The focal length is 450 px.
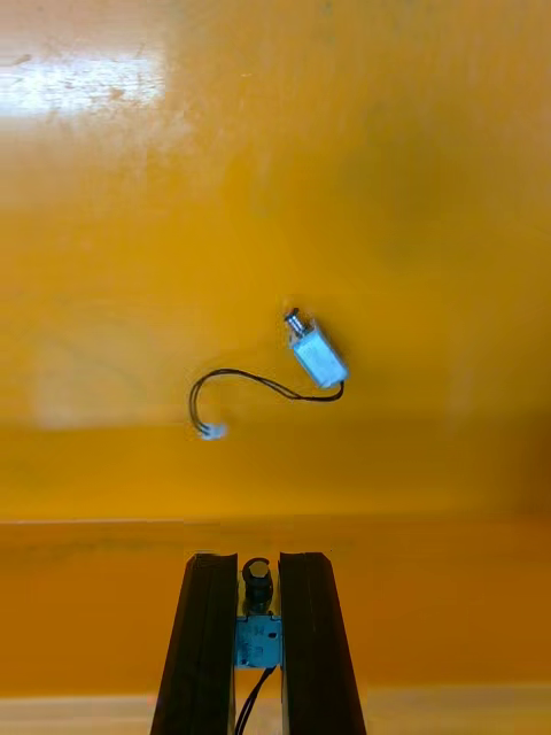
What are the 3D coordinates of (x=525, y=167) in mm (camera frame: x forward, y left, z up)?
(130, -76, 55)

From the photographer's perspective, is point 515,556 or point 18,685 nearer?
point 18,685

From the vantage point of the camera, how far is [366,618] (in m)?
0.159

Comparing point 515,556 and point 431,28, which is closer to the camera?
point 431,28

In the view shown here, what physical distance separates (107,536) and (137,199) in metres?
0.139

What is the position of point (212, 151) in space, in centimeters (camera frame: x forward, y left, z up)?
(12.7, 1.5, 5.8)

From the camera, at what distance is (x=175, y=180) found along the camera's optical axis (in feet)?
0.430

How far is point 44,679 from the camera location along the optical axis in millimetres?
145

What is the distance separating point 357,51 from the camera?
0.384 feet

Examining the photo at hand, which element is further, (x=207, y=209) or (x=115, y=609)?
(x=115, y=609)

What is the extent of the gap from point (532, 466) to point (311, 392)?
10.0 centimetres

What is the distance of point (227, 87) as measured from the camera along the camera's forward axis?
0.394 feet

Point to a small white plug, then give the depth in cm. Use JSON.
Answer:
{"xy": [210, 431], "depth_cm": 17.3}

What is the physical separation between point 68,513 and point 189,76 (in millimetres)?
173

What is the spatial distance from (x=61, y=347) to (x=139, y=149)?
0.071 metres

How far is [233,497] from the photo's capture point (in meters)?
0.189

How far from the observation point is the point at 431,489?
0.189 m

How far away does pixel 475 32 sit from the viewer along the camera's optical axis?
4.54 inches
